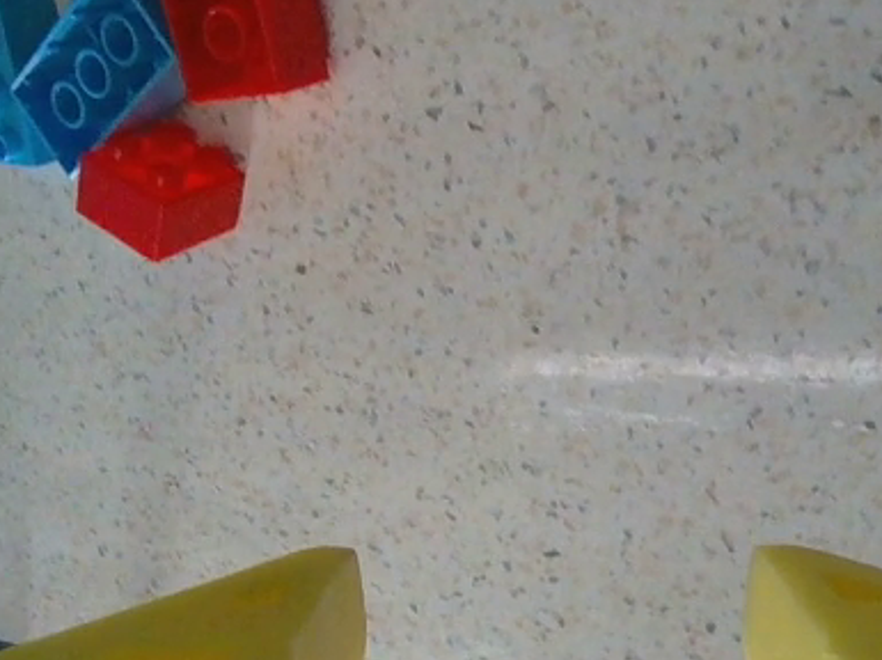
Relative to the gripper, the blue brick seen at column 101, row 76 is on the left.
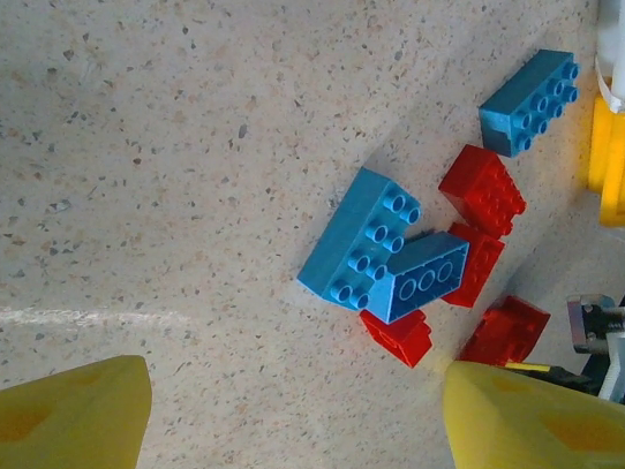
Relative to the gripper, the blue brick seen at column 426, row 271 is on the right.
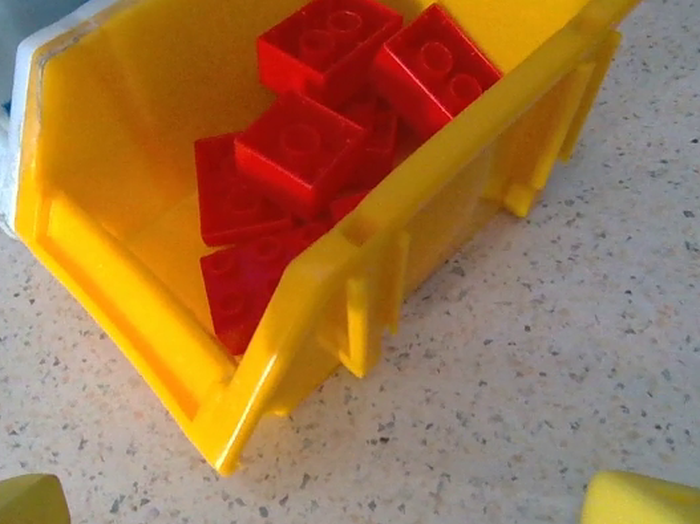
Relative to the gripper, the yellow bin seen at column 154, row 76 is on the left.
